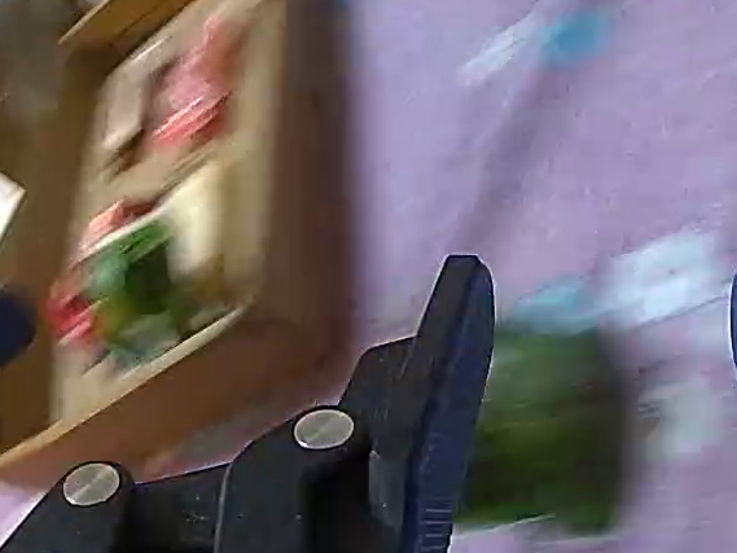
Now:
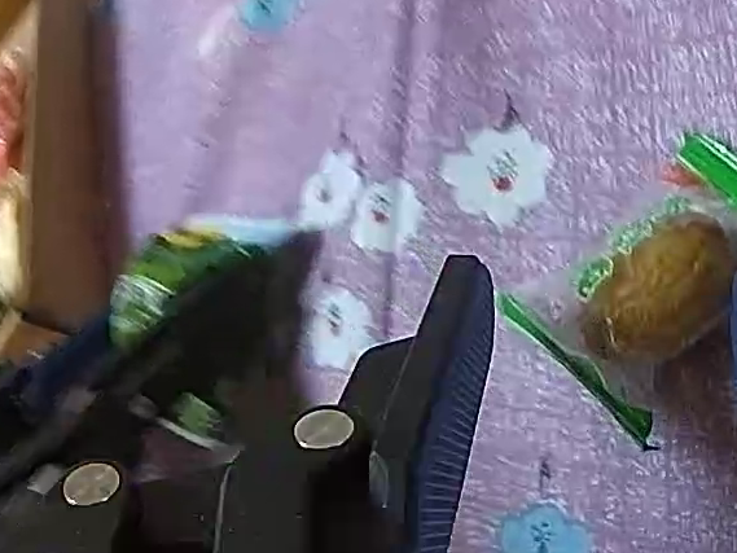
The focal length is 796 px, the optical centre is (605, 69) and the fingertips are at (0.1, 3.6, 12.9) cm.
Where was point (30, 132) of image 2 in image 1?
[247, 106]
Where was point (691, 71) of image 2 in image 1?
out of view
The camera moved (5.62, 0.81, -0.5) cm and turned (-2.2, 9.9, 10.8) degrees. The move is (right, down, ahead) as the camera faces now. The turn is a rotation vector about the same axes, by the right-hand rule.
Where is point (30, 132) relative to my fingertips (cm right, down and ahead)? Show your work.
In image 1: (247, 106)
Lens distortion: too large to triangulate
Depth by eye ≈ 23.8 cm
Right of the camera ≈ -21.3 cm
Down from the camera ≈ 2.3 cm
From the fingertips = (right, down, depth) - fingertips = (-21.3, 2.3, 23.8) - (0.1, 3.6, 12.9) = (-21.4, -1.3, 10.9) cm
Between the fingers? no
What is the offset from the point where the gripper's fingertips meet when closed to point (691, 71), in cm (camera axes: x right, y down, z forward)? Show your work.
In image 1: out of view, so can't triangulate
Depth by eye ≈ 15.8 cm
Right of the camera = (x - centre x) * depth / focal length = (691 - 605) * 15.8 / 796 = 1.7 cm
Down from the camera = (y - centre y) * depth / focal length = (71 - 69) * 15.8 / 796 = 0.0 cm
From the fingertips = (right, down, depth) - fingertips = (1.7, 0.0, 15.8) - (0.1, 3.6, 12.9) = (1.6, -3.6, 2.9) cm
Between the fingers? no
